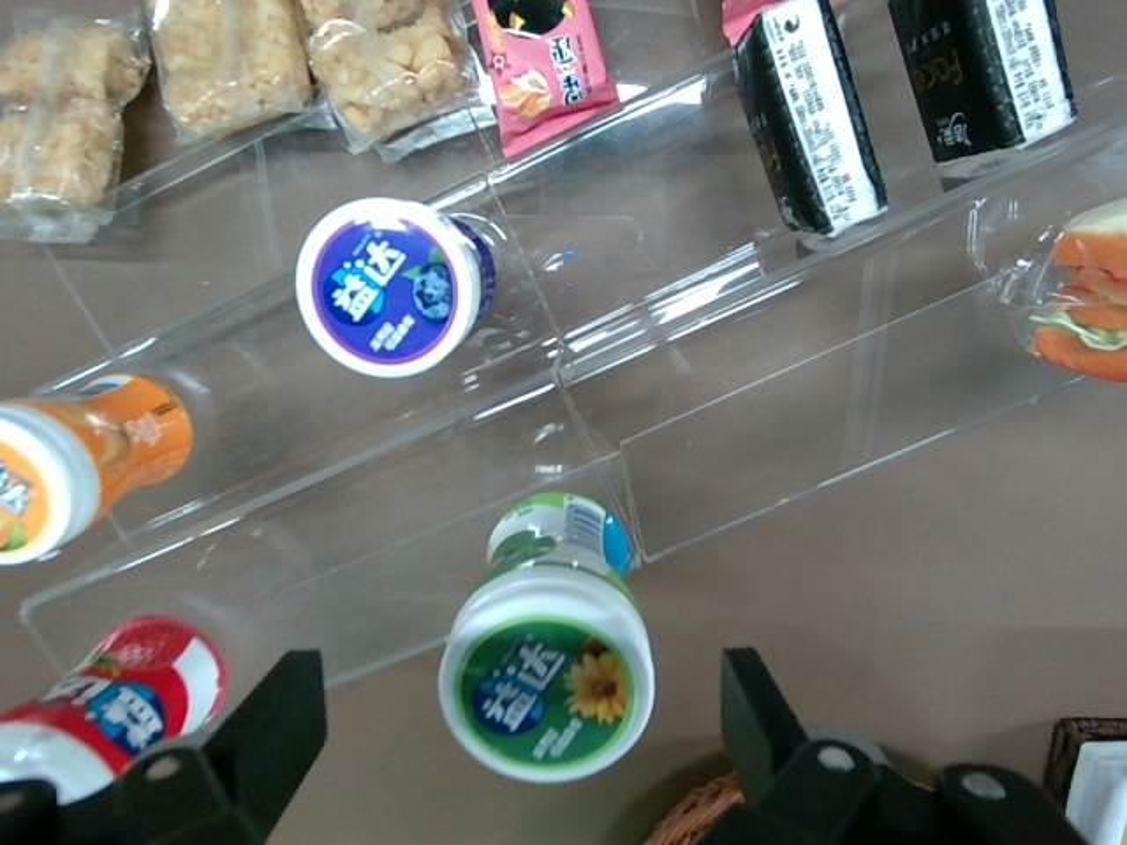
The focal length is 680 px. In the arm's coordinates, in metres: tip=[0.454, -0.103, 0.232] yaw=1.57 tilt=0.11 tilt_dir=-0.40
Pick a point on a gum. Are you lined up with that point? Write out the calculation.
Gum: pixel (548, 673)
Going straight down, the gripper lands at: (533, 631)
Gap right in the image ≈ 0.004 m
Gap up in the image ≈ -0.012 m
Image right, in the arm's axes = (cos(yaw), sin(yaw)) = (cos(1.57), sin(1.57)) = (0.001, 1.000)
Image up, in the arm's axes = (-sin(yaw), cos(yaw)) = (-1.000, 0.001)
Move = gap right × image right + gap up × image up = 0.004 × (0.001, 1.000) + (-0.012) × (-1.000, 0.001) = (0.012, 0.004) m
New position = tip + move = (0.454, -0.103) + (0.012, 0.004) = (0.466, -0.099) m
Length of the move = √(0.012² + 0.004²) = 0.013 m
Lined up (within 0.02 m)? 0.013 < 0.02, so yes
